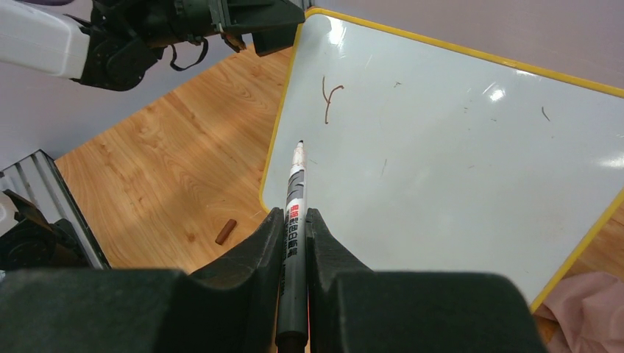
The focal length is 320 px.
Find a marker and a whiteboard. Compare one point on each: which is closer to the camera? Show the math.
Marker: pixel (291, 337), depth ≈ 8.8 cm
Whiteboard: pixel (464, 150), depth ≈ 30.8 cm
Comparison: 8.8 < 30.8
Closer to the camera: marker
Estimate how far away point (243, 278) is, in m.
0.069
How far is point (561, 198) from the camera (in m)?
0.275
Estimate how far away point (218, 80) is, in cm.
70.0
